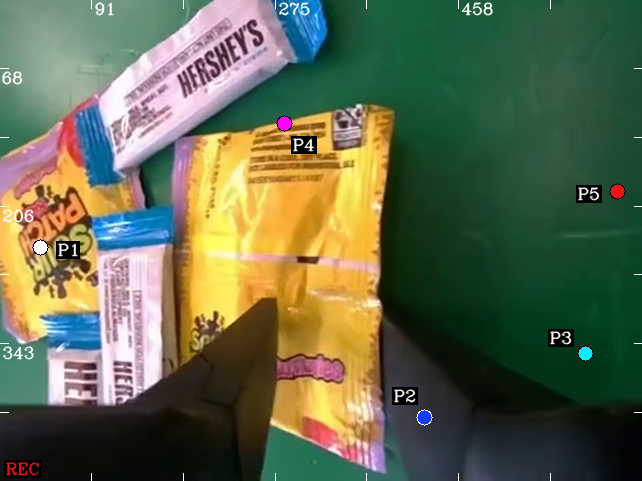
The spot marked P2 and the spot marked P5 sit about 2 inches from each other.
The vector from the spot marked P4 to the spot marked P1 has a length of 4 inches.
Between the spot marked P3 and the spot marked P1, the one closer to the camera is the spot marked P3.
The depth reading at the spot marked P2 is 3 inches.
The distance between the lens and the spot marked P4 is 4 inches.
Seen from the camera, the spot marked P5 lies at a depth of 3 inches.
